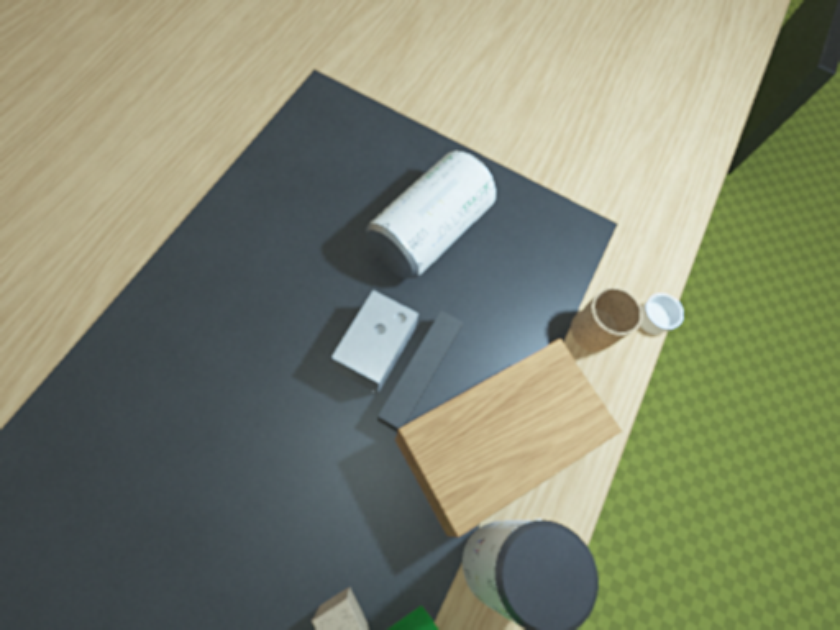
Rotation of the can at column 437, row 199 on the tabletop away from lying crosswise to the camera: 48 deg
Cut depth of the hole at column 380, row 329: 8 millimeters
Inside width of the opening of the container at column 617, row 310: 43 millimeters
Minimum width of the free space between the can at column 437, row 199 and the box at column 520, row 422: 118 millimeters
